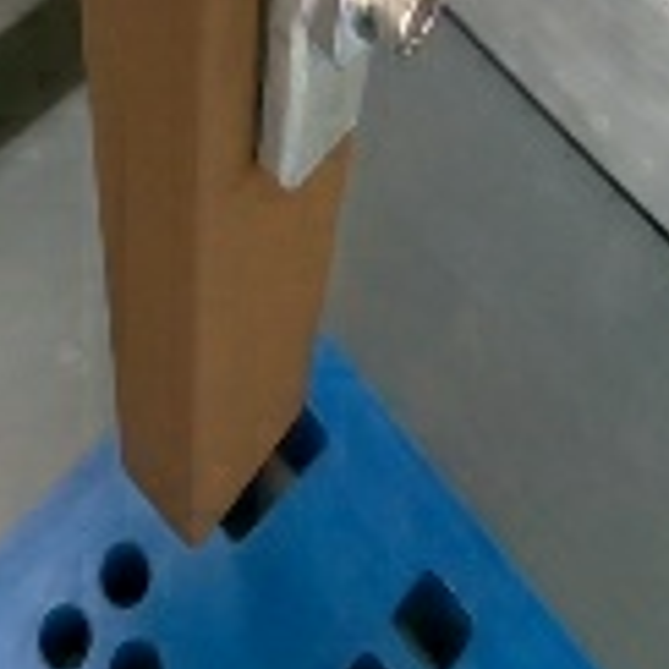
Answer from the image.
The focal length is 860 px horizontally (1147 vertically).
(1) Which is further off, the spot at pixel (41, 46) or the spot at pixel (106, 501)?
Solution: the spot at pixel (41, 46)
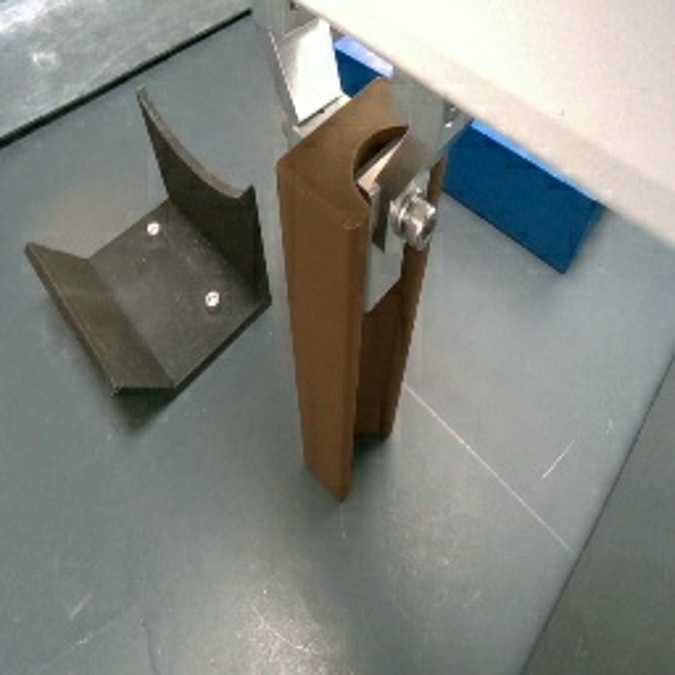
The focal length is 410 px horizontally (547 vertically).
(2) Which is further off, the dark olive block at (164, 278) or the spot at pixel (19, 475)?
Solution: the dark olive block at (164, 278)
